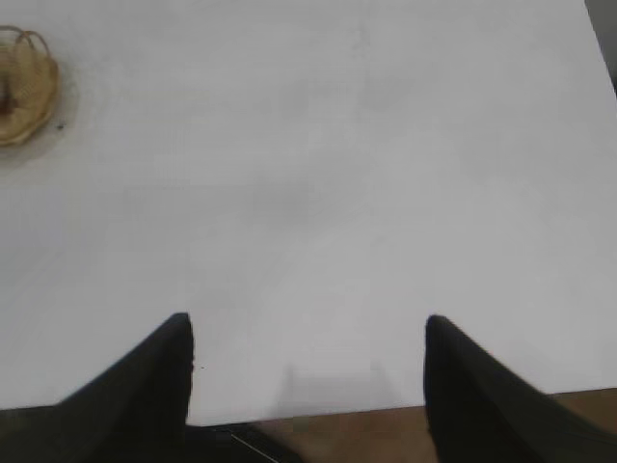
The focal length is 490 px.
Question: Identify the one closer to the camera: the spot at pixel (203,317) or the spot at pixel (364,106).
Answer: The spot at pixel (203,317).

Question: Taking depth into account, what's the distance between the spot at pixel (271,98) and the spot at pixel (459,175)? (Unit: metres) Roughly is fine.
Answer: Roughly 0.17 metres.

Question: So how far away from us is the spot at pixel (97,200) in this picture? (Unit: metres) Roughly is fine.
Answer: Roughly 0.40 metres.

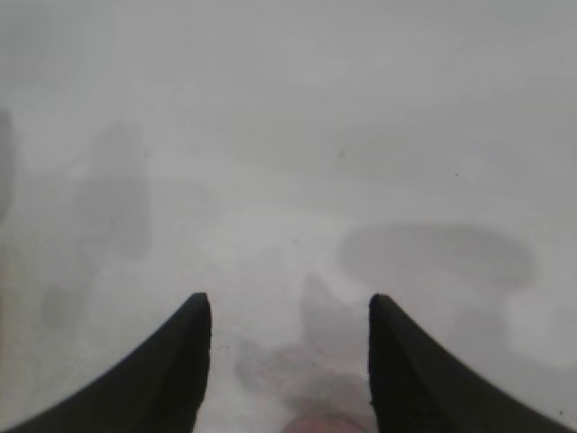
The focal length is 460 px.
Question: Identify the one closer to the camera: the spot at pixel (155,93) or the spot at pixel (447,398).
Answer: The spot at pixel (447,398).

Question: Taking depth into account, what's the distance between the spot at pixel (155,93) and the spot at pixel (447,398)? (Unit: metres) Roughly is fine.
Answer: Roughly 0.26 metres.

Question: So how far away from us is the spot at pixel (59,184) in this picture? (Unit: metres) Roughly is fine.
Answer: Roughly 0.29 metres.

